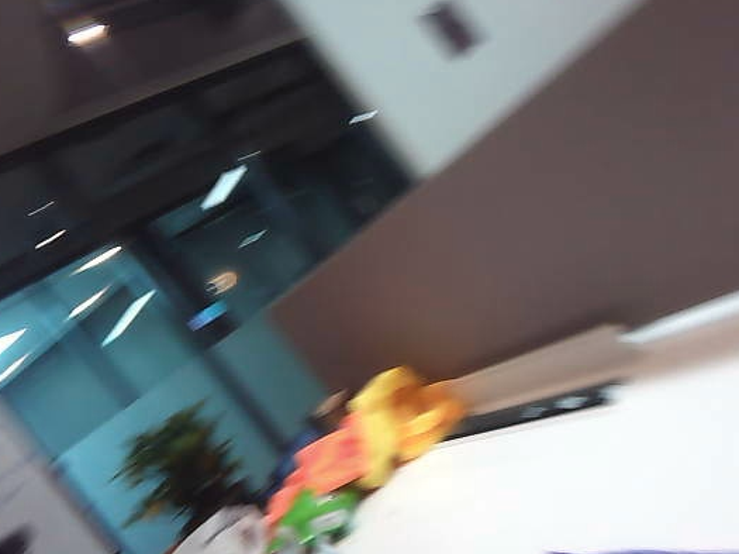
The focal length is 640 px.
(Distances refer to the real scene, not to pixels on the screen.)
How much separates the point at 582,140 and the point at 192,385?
117.42 inches

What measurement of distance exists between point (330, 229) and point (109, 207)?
131.4 cm

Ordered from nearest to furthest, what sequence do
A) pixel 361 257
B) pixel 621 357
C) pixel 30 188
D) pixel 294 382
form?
1. pixel 621 357
2. pixel 361 257
3. pixel 30 188
4. pixel 294 382

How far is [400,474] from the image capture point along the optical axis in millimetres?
1011

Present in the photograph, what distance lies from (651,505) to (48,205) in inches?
125.13

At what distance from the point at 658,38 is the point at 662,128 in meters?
0.091

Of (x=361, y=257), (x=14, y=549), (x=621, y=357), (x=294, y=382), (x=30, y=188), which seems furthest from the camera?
(x=294, y=382)

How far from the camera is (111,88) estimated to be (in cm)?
299.1

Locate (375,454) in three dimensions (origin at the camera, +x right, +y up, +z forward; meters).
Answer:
(0.009, -0.284, 1.015)

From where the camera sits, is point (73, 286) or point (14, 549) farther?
point (73, 286)

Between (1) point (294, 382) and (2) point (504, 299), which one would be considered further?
(1) point (294, 382)

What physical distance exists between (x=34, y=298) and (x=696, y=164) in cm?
323.6

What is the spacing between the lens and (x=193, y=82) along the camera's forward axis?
3.220m

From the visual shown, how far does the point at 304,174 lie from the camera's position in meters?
4.067

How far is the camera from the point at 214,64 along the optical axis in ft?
10.710

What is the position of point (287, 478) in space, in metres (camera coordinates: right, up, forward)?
(-0.136, -0.336, 1.059)

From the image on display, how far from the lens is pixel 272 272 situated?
3.769 metres

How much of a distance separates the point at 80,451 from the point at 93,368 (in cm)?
40.7

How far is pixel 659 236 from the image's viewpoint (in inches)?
28.77

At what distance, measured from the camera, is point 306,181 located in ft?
13.298

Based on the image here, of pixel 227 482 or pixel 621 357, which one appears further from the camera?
pixel 227 482

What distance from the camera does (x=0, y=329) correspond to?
10.155 ft

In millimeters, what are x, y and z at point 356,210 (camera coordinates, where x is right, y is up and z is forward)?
(-82, 428, 4150)
